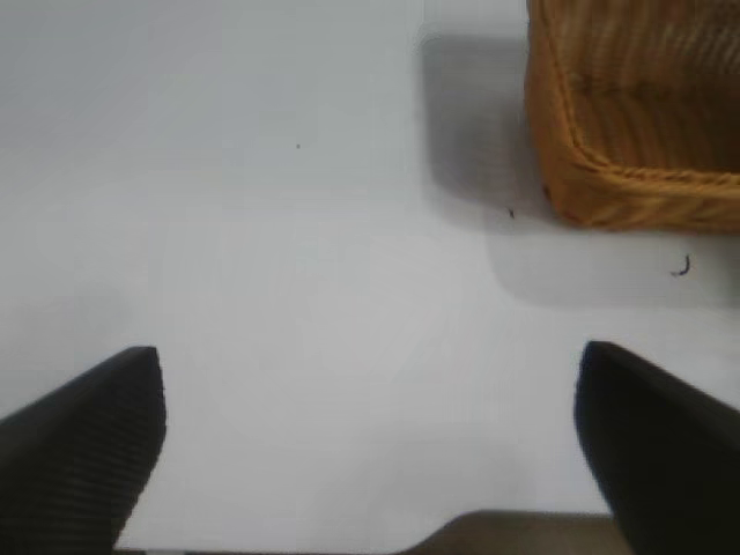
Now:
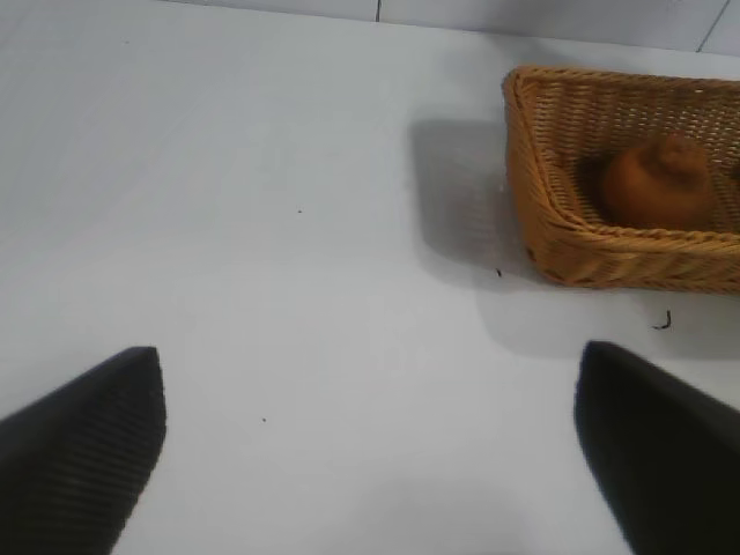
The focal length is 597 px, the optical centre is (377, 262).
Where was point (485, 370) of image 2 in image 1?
[492, 318]
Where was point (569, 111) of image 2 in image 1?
[597, 30]
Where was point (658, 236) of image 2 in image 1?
[689, 179]
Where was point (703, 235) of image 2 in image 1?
[736, 177]
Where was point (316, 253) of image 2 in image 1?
[316, 190]
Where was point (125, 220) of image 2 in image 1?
[112, 152]
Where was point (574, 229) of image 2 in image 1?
[597, 171]
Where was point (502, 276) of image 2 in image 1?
[514, 217]
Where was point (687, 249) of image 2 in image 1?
[719, 193]
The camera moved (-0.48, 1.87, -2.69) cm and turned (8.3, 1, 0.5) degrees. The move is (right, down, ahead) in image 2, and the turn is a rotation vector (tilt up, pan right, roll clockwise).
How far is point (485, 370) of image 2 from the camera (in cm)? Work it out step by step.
Same point in image 1: (492, 318)
Lens distortion: small
Corrected for the turn = (492, 318) rotated by (-8.3, -1, -0.5) degrees = (485, 406)
Shift in y = 406 − 370 = 36 px
Pixels from centre = 406 − 262 = 144 px
Depth = (focal length × move down − pixels from centre × move ahead) ÷ shift = (597 × 1.87 − 144 × (-2.69)) ÷ 36 = (1116.39 − (-387.36)) ÷ 36 = 1503.75 ÷ 36 = 41.8 cm
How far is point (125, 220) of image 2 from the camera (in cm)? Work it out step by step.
Same point in image 1: (112, 152)
Lens distortion: small
Corrected for the turn = (112, 152) rotated by (-8.3, -1, -0.5) degrees = (103, 242)
Shift in x = 103 − 125 = -22 px
Pixels from centre = 103 − 377 = -274 px
Depth = (focal length × move right − pixels from centre × move ahead) ÷ shift = (597 × (-0.48) − (-274) × (-2.69)) ÷ (-22) = (-286.56 − 737.06) ÷ (-22) = -1023.62 ÷ (-22) = 46.5 cm
